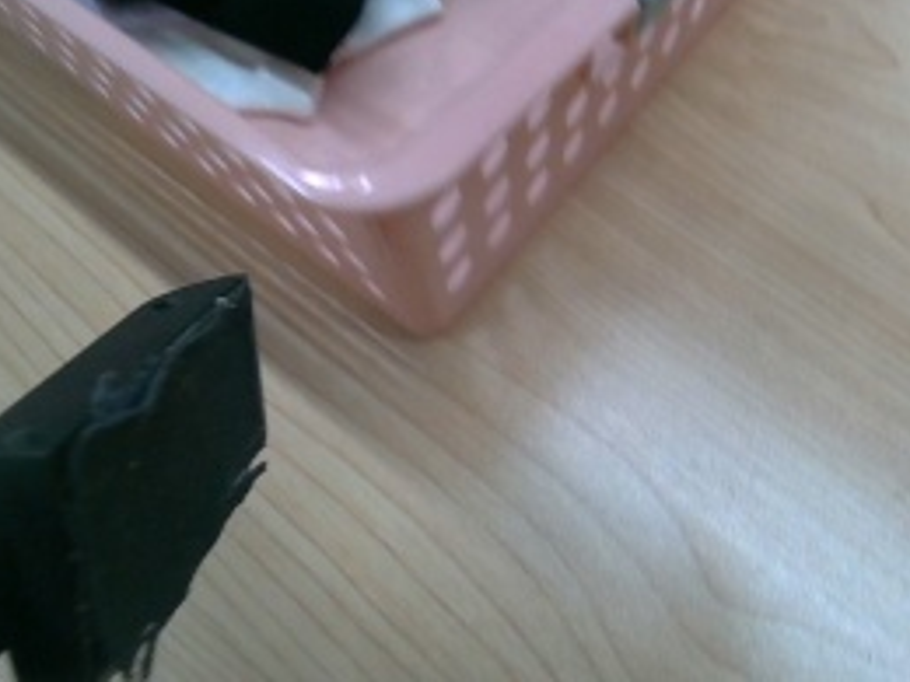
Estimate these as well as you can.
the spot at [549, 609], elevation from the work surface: 0 inches.
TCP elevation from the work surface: 3 inches.
